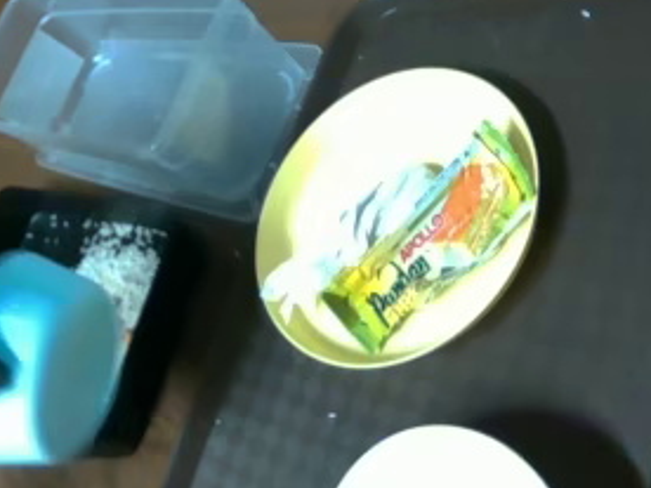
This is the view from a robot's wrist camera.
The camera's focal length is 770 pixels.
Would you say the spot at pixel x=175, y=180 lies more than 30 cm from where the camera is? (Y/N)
Y
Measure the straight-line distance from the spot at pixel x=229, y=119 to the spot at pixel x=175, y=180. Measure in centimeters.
About 6.5 cm
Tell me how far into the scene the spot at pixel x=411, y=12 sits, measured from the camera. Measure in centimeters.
About 51.1 cm
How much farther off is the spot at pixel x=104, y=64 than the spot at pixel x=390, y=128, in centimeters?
About 24.6 cm
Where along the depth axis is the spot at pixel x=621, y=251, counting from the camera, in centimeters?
About 37.3 cm
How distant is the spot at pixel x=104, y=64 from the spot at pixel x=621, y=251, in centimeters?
About 52.7 cm
